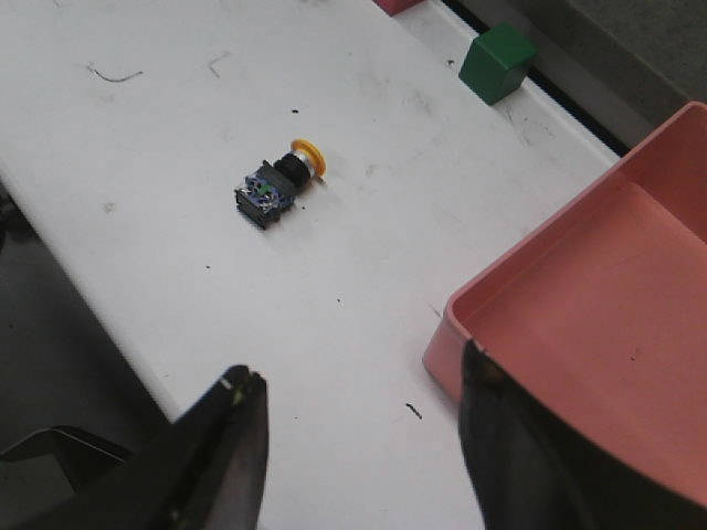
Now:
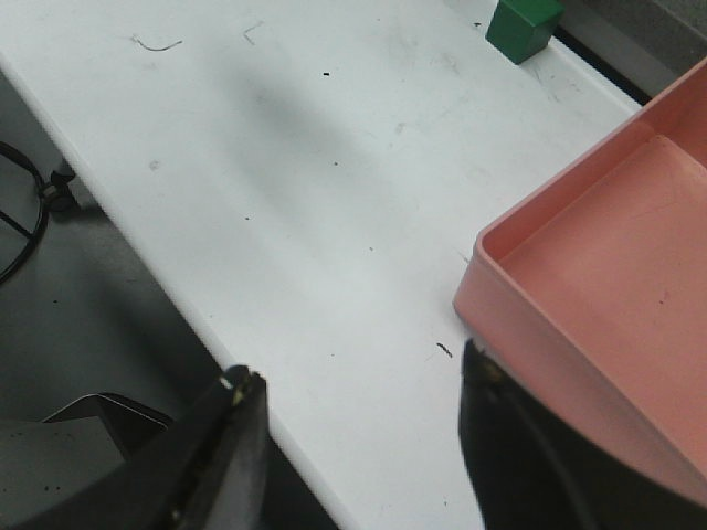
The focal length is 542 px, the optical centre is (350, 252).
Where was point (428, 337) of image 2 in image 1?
[396, 397]
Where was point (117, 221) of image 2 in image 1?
[65, 265]
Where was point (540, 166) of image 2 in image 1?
[513, 212]
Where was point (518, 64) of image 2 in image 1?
[491, 105]
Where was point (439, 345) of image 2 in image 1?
[408, 405]
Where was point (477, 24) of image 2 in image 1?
[451, 62]
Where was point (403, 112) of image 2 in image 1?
[374, 153]
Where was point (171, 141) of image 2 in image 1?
[127, 182]
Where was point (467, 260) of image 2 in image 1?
[439, 314]
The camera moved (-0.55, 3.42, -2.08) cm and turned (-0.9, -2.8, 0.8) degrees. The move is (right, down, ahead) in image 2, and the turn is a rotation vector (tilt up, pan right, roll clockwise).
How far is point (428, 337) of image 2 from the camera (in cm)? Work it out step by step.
Same point in image 1: (396, 397)
Lens distortion: small
With the camera's turn undone = (396, 397) rotated by (0.9, 2.8, -0.8) degrees = (425, 388)
Disparity in y = 388 − 337 = 51 px
Pixels from centre = 388 − 252 = 136 px
Depth = (focal length × move down − pixels from centre × move ahead) / disparity = (542 × 3.42 − 136 × (-2.08)) / 51 = (1853.64 − (-282.88)) / 51 = 2136.52 / 51 = 41.9 cm
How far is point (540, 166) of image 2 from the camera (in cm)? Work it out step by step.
Same point in image 1: (513, 212)
Lens distortion: small
With the camera's turn undone = (513, 212) rotated by (0.9, 2.8, -0.8) degrees = (542, 200)
Disparity in y = 200 − 166 = 34 px
Pixels from centre = 200 − 252 = -52 px
Depth = (focal length × move down − pixels from centre × move ahead) / disparity = (542 × 3.42 − (-52) × (-2.08)) / 34 = (1853.64 − 108.16) / 34 = 1745.48 / 34 = 51.3 cm
